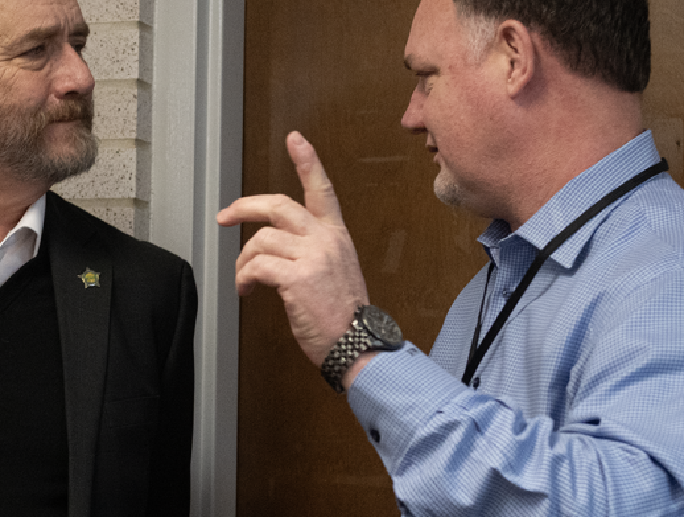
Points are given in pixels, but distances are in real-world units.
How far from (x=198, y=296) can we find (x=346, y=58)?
665 millimetres

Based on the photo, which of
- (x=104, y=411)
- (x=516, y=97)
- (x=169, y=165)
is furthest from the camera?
(x=169, y=165)

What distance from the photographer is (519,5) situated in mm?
1628

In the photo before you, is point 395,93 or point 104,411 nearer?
point 104,411

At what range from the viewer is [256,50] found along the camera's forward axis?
2.66 metres

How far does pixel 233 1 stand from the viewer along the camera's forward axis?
2.61m

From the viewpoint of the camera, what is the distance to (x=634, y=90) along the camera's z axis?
1.67m

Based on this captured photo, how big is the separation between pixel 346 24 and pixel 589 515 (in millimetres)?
1689

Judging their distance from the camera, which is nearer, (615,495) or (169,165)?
(615,495)

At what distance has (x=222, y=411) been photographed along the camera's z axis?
8.36ft

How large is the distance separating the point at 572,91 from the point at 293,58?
1143mm

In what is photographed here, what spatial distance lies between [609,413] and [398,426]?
0.73ft

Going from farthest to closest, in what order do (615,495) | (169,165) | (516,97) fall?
(169,165)
(516,97)
(615,495)

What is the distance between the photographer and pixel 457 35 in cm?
167

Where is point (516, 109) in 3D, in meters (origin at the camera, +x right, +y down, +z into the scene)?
(0.24, -0.20, 1.62)

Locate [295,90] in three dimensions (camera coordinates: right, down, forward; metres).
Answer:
(-0.11, -0.38, 2.65)

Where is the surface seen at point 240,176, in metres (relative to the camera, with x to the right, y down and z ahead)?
(-0.23, -0.19, 2.65)

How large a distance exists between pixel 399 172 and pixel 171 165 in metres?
0.51

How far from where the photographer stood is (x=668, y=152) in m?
2.50

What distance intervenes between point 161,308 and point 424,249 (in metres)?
0.70

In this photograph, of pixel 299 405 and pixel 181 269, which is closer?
pixel 181 269

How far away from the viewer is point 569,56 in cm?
161

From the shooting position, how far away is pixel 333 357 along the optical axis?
131 centimetres
